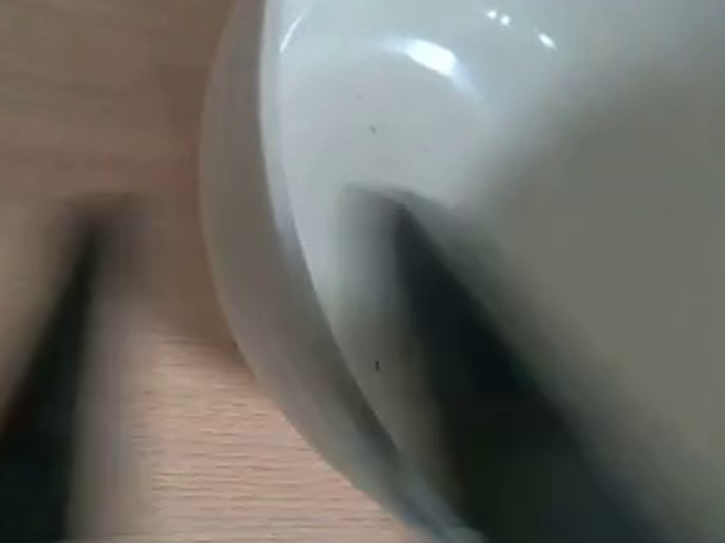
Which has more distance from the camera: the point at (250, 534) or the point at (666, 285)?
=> The point at (666, 285)
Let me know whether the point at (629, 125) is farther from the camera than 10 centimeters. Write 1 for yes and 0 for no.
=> 1
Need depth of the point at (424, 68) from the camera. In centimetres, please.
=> Roughly 18 centimeters
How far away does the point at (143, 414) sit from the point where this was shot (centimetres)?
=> Roughly 15 centimeters
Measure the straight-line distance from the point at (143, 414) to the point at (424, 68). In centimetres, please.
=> Roughly 9 centimeters
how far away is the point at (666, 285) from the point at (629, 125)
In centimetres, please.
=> Roughly 4 centimeters
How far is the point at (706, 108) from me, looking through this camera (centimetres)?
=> Roughly 20 centimeters
